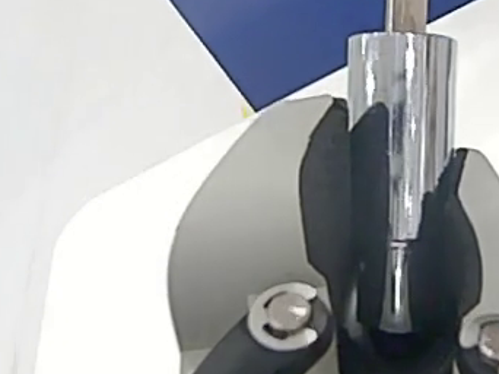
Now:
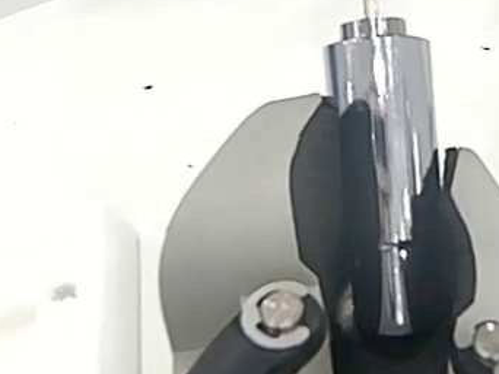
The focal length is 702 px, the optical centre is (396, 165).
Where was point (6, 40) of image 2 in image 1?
[163, 185]
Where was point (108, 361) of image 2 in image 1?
out of view
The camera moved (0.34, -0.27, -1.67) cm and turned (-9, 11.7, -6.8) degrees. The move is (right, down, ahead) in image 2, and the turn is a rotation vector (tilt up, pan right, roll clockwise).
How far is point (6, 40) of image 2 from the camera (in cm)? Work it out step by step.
Same point in image 1: (163, 185)
Lens distortion: too large to triangulate
Depth by eye: about 59.1 cm
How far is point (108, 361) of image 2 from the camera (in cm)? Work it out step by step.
Same point in image 1: out of view, so can't triangulate
Depth by eye: about 37.8 cm
